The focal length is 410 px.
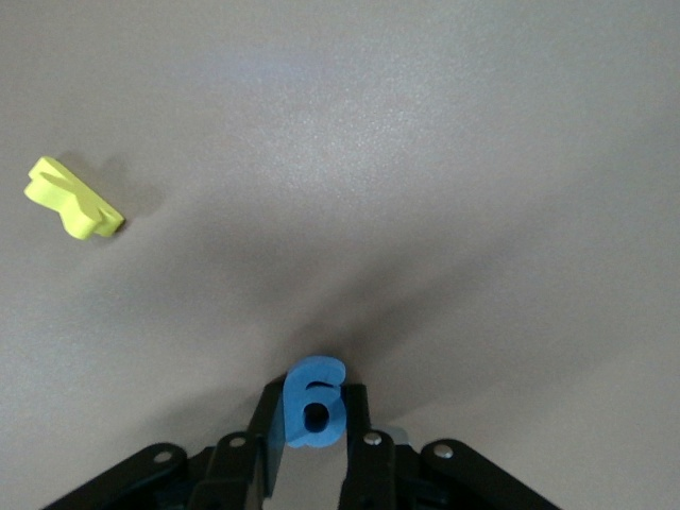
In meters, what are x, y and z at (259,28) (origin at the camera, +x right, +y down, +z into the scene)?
(-0.028, -0.077, 0.138)

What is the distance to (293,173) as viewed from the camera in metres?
0.144

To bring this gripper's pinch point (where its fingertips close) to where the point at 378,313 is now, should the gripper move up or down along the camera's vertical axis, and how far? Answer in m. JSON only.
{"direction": "up", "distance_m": 0.039}

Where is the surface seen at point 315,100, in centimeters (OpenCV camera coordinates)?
(-0.9, -5.4, 14.1)

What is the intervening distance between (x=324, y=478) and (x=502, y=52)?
0.169 meters

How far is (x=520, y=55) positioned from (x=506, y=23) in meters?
0.012

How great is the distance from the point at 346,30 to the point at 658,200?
0.414ft

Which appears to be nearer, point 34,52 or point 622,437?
point 34,52

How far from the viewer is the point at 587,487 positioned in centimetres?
16.1

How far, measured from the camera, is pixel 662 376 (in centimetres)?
15.6

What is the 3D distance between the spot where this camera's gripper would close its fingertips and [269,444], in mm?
38

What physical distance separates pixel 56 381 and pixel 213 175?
0.098 metres

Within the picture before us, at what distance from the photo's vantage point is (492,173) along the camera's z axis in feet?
0.476

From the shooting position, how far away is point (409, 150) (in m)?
0.144

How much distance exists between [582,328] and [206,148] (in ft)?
0.500

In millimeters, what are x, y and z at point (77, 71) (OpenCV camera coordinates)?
(-90, -63, 139)

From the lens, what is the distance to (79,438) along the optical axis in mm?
155

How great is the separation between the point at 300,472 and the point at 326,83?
14.5 cm

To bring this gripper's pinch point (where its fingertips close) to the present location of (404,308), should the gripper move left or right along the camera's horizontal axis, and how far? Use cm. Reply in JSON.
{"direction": "right", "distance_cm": 3.4}

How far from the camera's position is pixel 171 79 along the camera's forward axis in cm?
14.0

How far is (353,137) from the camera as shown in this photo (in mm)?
143

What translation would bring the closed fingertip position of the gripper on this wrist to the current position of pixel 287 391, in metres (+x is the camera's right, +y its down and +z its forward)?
(-0.009, -0.012, -0.019)

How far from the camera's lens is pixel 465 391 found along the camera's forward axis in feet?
0.510
